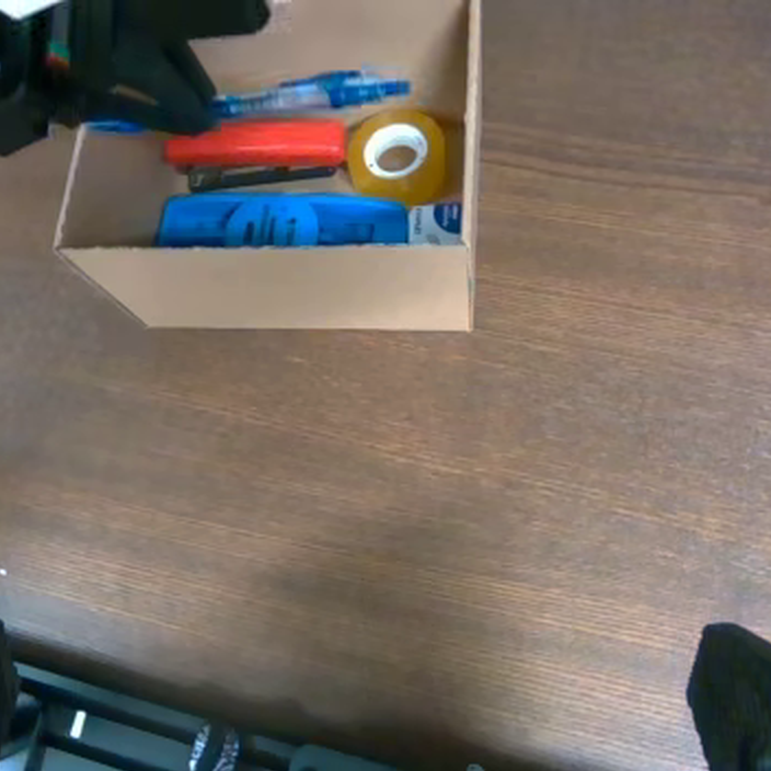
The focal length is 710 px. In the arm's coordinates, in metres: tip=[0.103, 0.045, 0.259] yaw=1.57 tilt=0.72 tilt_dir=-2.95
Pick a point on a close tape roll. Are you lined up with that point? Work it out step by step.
Close tape roll: at (408, 182)
Spot straight below the gripper: (444, 609)
Error right in the image ≈ -0.014 m
Error up in the image ≈ 0.231 m
Image right, in the arm's axes = (cos(yaw), sin(yaw)) = (cos(1.57), sin(1.57)) = (0.001, 1.000)
Image up, in the arm's axes = (-sin(yaw), cos(yaw)) = (-1.000, 0.001)
Move = error right × image right + error up × image up = -0.014 × (0.001, 1.000) + 0.231 × (-1.000, 0.001) = (-0.231, -0.014) m
Goal = tip + move = (0.103, 0.045) + (-0.231, -0.014) = (-0.128, 0.031) m
Distance to move = √((-0.231)² + (-0.014)²) = 0.231 m
Lined up (within 0.02 m)? 0.231 ≥ 0.02, so no
